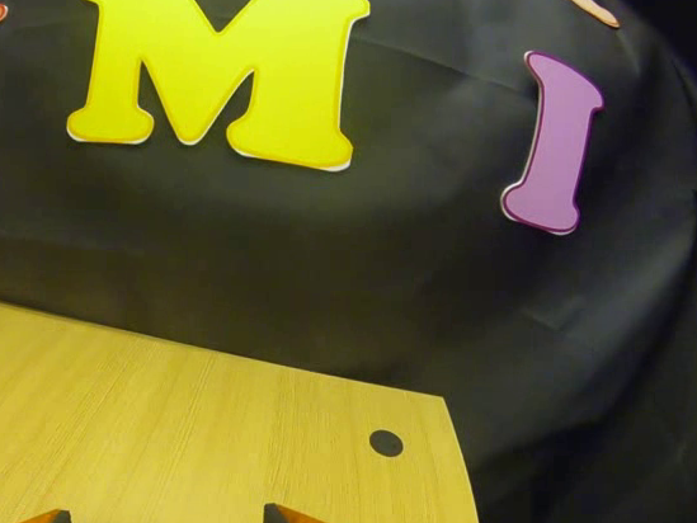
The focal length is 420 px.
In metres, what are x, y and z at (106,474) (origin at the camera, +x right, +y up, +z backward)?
(-0.252, -0.269, -0.336)

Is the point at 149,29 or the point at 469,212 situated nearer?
the point at 149,29

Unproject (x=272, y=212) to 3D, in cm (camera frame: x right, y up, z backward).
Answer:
(-9.6, 7.3, -53.1)

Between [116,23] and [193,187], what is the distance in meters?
0.287

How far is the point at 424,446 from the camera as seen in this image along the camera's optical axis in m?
0.593

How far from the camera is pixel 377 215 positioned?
0.549 metres

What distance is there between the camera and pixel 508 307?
64.0 cm

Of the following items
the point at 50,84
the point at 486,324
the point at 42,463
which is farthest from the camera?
the point at 486,324

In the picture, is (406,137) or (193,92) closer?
(193,92)

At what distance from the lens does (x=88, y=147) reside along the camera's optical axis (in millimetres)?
451

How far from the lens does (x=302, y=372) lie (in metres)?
0.666

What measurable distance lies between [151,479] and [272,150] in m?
0.472

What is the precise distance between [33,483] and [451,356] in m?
0.652

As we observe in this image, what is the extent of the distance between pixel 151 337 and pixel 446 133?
0.578 meters

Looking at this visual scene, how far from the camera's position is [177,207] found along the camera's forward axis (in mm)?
508

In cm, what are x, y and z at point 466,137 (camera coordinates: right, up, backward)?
(17.5, 18.8, -52.1)

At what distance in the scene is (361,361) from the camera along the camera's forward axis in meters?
0.670

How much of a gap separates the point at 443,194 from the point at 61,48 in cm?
55.7

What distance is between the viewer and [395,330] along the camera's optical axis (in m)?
0.645

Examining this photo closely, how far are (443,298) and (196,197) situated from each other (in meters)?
0.394

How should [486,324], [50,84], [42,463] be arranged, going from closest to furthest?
[42,463] < [50,84] < [486,324]

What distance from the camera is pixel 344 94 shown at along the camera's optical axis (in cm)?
48.4

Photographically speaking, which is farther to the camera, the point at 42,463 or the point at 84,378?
the point at 84,378
